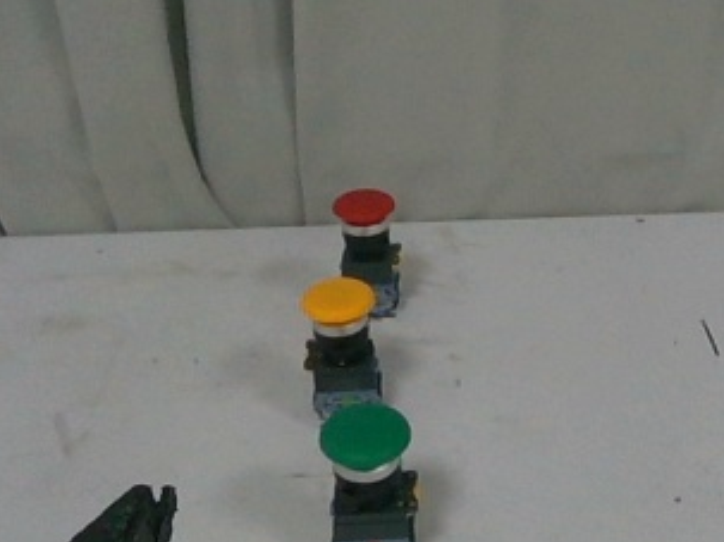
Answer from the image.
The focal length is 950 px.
How far should the jaws open to grab the green button at (366, 438)? -> Maybe 3.7 cm.
The yellow cap at (338, 299) or the red-capped button at (359, 206): which one is farther away from the camera? -> The more distant is the red-capped button.
Depth to the green button at (366, 438), please. -> Estimated at 39.6 cm.
Measure the red-capped button at (359, 206) to the yellow cap at (338, 299), straight line. -> Straight line: 11.1 cm.
